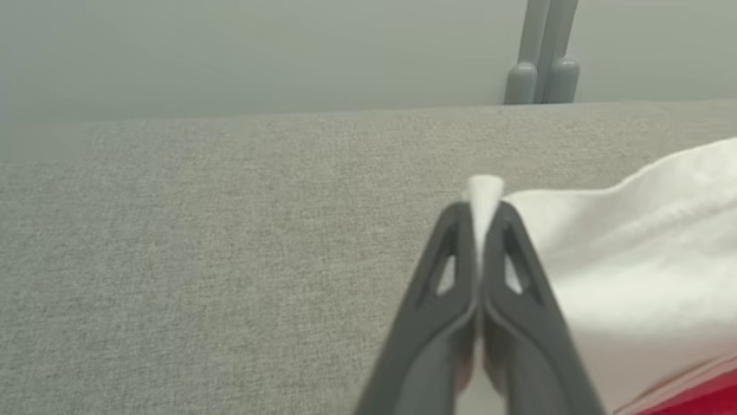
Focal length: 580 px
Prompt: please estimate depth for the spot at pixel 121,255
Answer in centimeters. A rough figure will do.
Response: 26

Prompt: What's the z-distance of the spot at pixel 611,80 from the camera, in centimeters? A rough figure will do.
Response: 73

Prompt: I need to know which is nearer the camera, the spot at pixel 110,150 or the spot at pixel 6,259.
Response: spot at pixel 6,259

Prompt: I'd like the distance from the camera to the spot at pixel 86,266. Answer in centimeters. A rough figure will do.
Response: 26

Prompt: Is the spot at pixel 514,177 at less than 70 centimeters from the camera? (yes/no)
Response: yes

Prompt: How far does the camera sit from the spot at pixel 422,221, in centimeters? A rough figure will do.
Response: 27

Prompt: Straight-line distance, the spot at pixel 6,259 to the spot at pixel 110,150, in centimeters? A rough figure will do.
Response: 8

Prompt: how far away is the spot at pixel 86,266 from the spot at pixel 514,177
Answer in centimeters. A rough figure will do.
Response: 20

